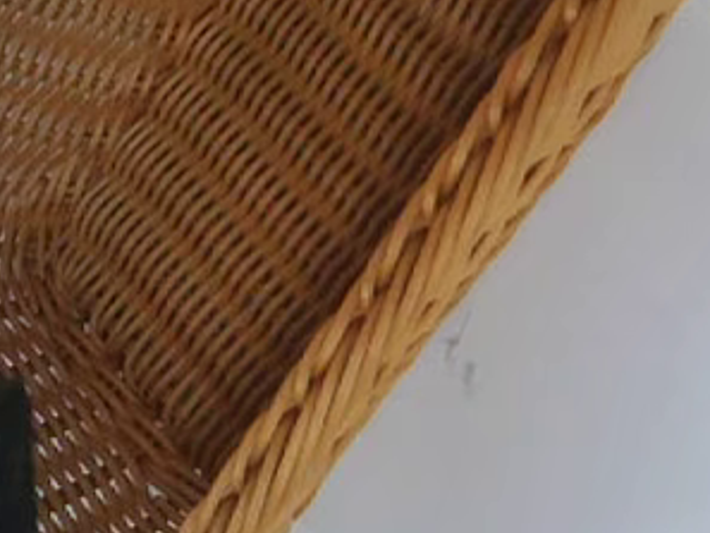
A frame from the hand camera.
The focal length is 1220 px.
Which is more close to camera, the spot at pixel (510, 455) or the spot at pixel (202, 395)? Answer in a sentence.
The nearer to the camera, of the spot at pixel (510, 455) and the spot at pixel (202, 395), is the spot at pixel (510, 455).
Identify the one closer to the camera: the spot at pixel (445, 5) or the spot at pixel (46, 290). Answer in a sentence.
Of the spot at pixel (445, 5) and the spot at pixel (46, 290), the shallower in depth is the spot at pixel (445, 5).
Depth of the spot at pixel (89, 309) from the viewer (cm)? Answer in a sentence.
The distance between the lens and the spot at pixel (89, 309) is 39.0 cm.
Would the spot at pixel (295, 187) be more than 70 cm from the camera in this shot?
Nope.
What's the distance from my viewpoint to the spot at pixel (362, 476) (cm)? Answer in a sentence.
The distance from the camera to the spot at pixel (362, 476) is 34.2 cm.
